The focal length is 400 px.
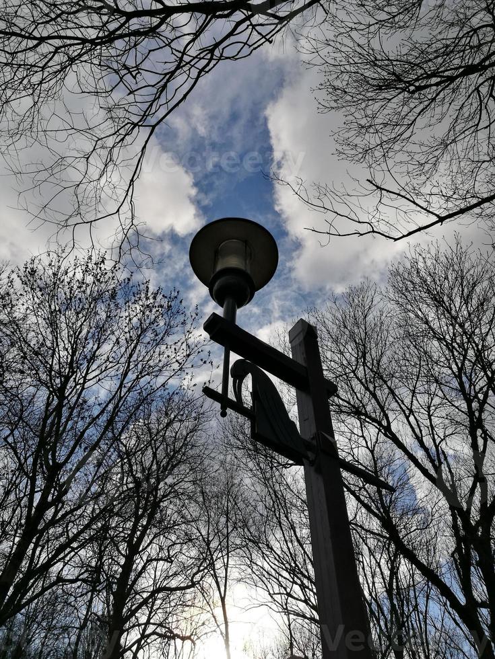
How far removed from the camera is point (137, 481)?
24.8ft

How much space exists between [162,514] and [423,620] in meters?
5.79

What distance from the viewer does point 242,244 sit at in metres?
2.74

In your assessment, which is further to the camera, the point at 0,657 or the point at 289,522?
the point at 289,522

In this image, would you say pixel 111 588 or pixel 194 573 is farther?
pixel 194 573

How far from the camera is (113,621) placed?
25.8 ft

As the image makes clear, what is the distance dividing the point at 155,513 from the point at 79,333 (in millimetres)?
4363

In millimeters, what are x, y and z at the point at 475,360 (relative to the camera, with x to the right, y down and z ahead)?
(3879, 534, 6836)

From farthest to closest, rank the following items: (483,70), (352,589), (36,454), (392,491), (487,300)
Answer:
(487,300)
(36,454)
(483,70)
(392,491)
(352,589)

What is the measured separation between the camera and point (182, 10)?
8.55 ft

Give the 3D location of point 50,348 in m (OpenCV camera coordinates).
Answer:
(-3.39, 0.33, 6.89)

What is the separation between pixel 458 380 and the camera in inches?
273

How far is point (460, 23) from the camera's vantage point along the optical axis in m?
3.52

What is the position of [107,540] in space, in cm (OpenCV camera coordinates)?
(-278, 420, 796)

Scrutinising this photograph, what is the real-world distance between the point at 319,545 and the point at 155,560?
8.75 m

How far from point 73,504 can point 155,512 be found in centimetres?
277

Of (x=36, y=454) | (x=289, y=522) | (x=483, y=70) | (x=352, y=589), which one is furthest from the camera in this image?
(x=289, y=522)

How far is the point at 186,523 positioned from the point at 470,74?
9.66m

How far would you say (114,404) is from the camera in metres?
6.91

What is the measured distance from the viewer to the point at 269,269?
2.87m

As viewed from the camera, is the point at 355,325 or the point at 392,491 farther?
the point at 355,325

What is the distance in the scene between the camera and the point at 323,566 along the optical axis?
163 cm

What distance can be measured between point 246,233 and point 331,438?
1.49 m
